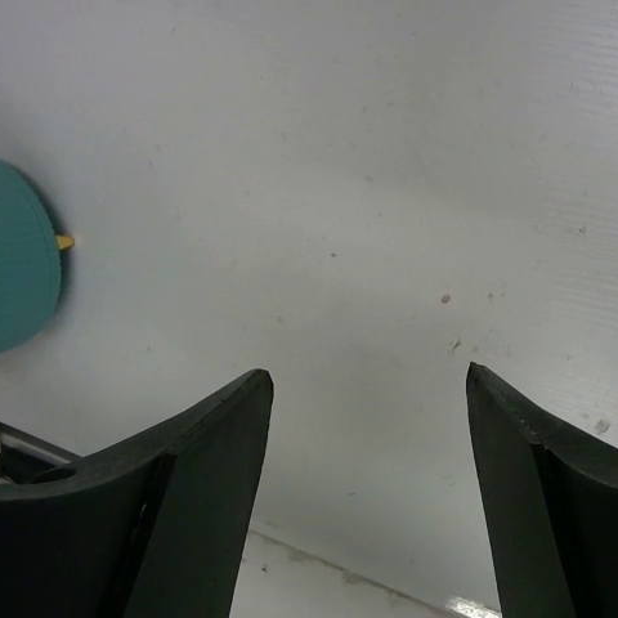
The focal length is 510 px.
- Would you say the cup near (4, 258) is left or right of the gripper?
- That's left.
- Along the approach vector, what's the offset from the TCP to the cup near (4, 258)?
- It's 142mm.
